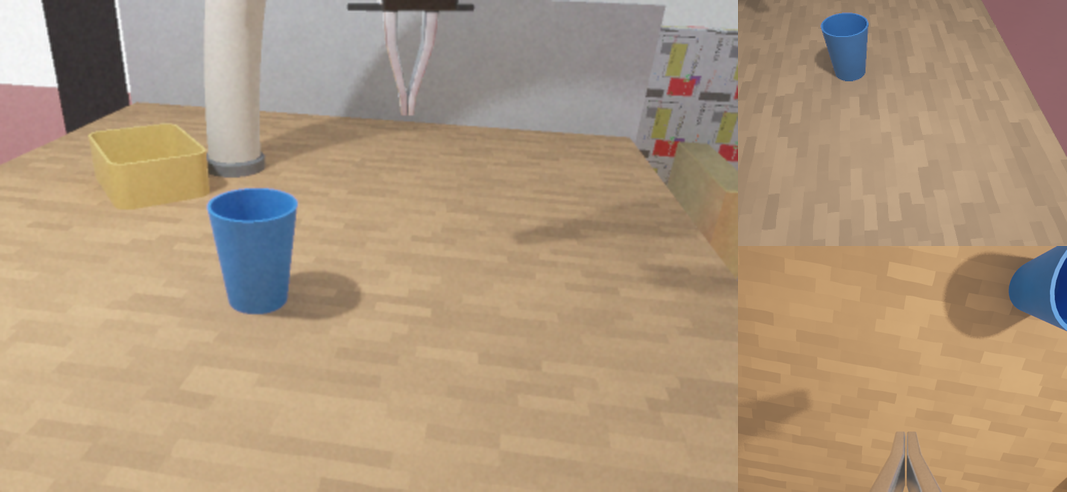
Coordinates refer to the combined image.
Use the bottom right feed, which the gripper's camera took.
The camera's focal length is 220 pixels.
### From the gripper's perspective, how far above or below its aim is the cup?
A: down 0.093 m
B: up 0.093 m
B

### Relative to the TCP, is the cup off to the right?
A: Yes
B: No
A

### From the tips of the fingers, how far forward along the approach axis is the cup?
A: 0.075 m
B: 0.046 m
A

